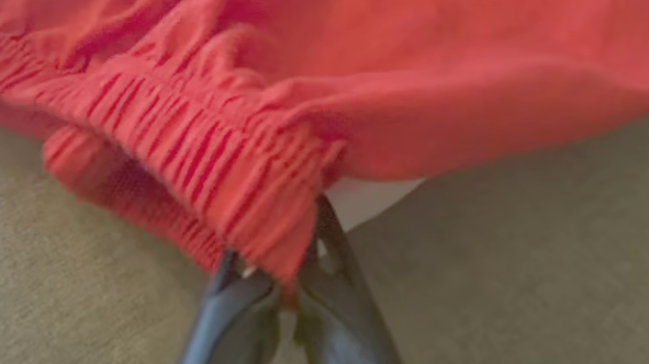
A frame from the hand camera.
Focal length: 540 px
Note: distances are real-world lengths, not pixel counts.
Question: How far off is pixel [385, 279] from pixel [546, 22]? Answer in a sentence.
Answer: In the real scene, pixel [546, 22] and pixel [385, 279] are separated by 9.3 cm, point to point.

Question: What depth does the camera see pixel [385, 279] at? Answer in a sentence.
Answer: Pixel [385, 279] sits 14.4 cm from the camera.

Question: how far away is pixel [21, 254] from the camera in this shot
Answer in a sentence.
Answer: Seen from the camera, pixel [21, 254] lies at a depth of 14.2 cm.

